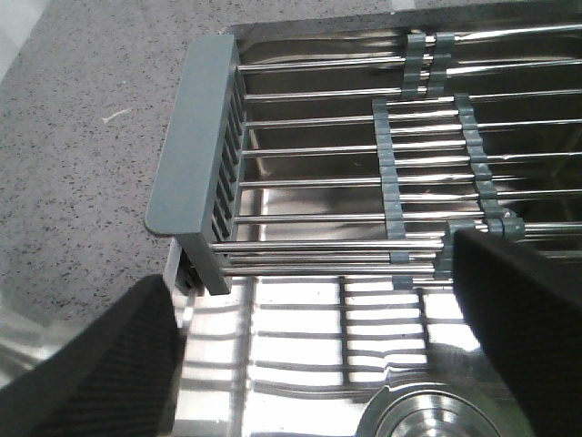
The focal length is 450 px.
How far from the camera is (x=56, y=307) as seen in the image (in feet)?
0.818

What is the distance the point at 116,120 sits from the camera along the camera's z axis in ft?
1.100

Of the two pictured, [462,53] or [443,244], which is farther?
[462,53]

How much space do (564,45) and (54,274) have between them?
0.420 meters

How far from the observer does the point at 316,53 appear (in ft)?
1.260

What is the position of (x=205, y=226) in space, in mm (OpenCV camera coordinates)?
(-44, 16, 262)

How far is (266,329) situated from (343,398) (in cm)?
8.8

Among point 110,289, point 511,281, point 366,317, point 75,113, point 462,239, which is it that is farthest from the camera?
point 366,317

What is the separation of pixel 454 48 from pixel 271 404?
12.72 inches

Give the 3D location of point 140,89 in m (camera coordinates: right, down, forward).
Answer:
(-0.110, -0.086, 0.356)

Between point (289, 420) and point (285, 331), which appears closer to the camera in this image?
point (289, 420)

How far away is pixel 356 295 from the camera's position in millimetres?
373

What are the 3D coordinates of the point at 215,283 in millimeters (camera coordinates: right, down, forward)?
(-44, 57, 304)

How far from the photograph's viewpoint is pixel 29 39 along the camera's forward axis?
39.2 cm

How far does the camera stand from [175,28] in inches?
15.74

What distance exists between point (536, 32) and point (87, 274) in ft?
1.259

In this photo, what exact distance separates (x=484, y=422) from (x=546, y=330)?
0.357 meters

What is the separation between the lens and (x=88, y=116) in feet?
1.111

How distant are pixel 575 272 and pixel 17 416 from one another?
9.6 centimetres

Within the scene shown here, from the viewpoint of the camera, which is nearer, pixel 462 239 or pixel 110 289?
pixel 462 239

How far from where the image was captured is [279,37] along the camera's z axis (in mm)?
366

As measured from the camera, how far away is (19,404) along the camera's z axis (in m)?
0.066

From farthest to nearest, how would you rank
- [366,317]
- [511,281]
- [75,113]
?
[366,317] → [75,113] → [511,281]
